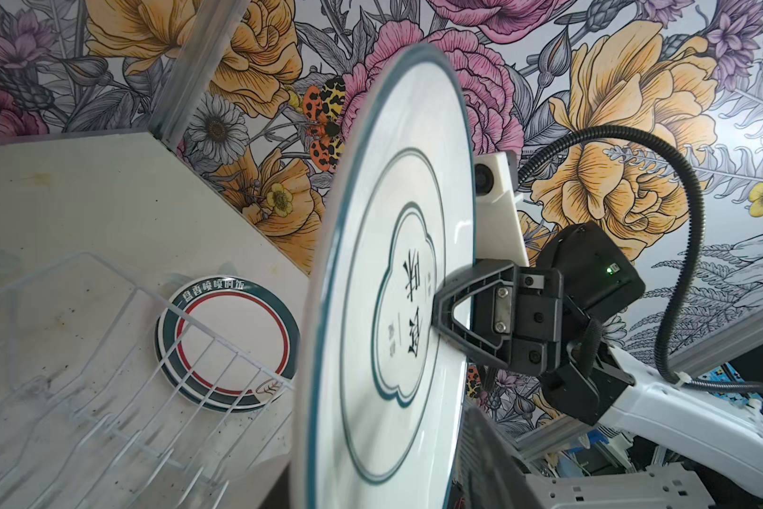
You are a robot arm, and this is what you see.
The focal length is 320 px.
Input: Where is the dish rack located at x=93, y=456 relative to the white plate located at x=379, y=387 in the image, left or right?
Output: left
Input: Tell me whether the white plate located at x=379, y=387 has to head closer to the camera or farther from the camera to reach the dish rack located at x=93, y=456.
Output: farther
Input: For the gripper to back away from the dish rack located at x=93, y=456, is the correct image-space direction up or down?
Output: up
